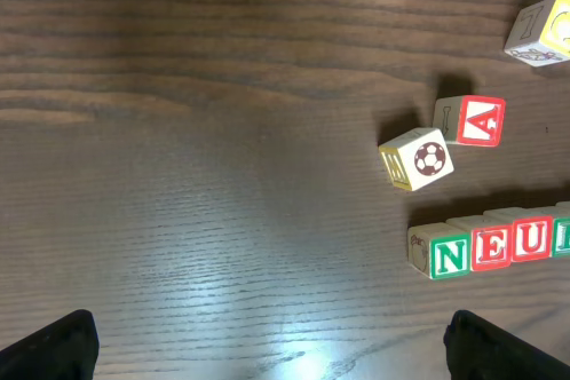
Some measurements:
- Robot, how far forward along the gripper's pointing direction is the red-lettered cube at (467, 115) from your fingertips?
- About 0.160 meters
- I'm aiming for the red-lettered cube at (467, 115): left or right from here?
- Right
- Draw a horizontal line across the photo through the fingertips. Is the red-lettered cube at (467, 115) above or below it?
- Above
